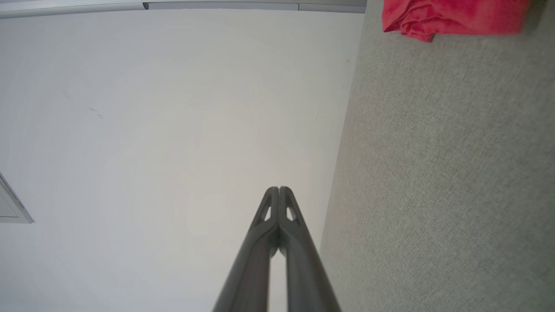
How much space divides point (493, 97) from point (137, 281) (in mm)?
932

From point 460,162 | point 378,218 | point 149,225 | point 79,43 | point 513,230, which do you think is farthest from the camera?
point 149,225

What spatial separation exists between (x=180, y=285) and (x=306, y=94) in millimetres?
726

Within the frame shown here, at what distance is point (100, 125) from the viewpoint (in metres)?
0.530

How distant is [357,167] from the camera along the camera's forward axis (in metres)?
0.324

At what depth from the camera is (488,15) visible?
0.098m

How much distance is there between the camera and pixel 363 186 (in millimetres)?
297

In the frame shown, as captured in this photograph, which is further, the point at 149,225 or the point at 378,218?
the point at 149,225

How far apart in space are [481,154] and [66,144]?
0.799 meters

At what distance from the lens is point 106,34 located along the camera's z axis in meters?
0.474

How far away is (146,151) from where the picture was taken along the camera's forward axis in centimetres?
55.3

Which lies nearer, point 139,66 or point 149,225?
point 139,66

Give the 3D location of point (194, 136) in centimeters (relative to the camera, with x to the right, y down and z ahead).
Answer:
(-21.7, -5.1, 55.6)

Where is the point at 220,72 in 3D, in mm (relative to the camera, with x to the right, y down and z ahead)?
(-135, -201, 511)

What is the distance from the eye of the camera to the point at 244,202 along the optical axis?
0.626 metres

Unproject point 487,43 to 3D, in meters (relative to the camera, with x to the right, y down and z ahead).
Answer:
(0.125, -0.067, 0.121)

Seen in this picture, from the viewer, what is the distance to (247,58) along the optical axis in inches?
19.66

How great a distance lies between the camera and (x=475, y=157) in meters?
0.132

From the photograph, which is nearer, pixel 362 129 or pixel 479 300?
pixel 479 300

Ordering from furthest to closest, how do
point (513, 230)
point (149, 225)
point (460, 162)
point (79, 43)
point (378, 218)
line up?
point (149, 225) → point (79, 43) → point (378, 218) → point (460, 162) → point (513, 230)

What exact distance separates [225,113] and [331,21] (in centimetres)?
33.1

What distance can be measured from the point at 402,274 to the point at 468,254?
0.086 meters

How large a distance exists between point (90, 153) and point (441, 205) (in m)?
0.733
